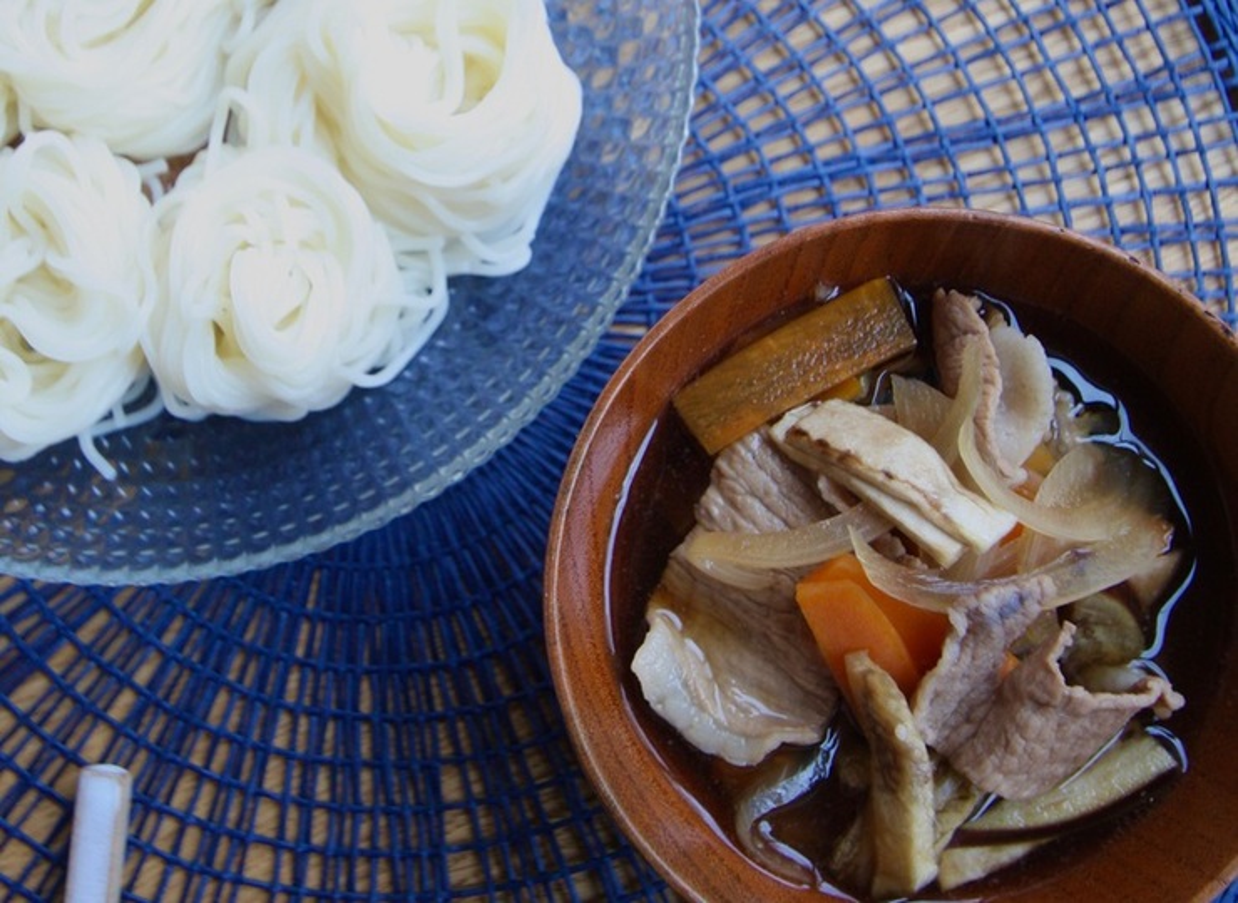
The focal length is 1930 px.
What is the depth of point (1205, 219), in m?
0.364
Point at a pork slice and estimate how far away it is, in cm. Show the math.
Pixel: (1049, 724)
Endpoints: (959, 770), (1163, 678)
Span in the image = √((1163 − 959)² + (770 − 678)²) = 224 px
True span ≈ 3.6 cm
Distance = focal length × true span / span in the image = 1930 × 3.6 / 224 = 31.0 cm
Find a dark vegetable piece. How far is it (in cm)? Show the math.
Pixel: (795, 363)
Endpoints: (686, 423), (902, 306)
Span in the image = √((902 − 686)² + (423 − 306)²) = 246 px
True span ≈ 4.2 cm
Distance = focal length × true span / span in the image = 1930 × 4.2 / 246 = 33.0 cm
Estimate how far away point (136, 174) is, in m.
0.356
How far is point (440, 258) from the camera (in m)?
0.356
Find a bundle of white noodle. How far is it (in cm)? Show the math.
Pixel: (278, 288)
Endpoints: (154, 228), (412, 355)
Span in the image = √((412 − 154)² + (355 − 228)²) = 288 px
True span ≈ 5.2 cm
Distance = focal length × true span / span in the image = 1930 × 5.2 / 288 = 34.8 cm
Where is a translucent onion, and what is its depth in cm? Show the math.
Pixel: (1063, 569)
Endpoints: (875, 586), (1166, 545)
Span in the image = √((1166 − 875)² + (586 − 545)²) = 294 px
True span ≈ 4.7 cm
Distance = focal length × true span / span in the image = 1930 × 4.7 / 294 = 30.9 cm
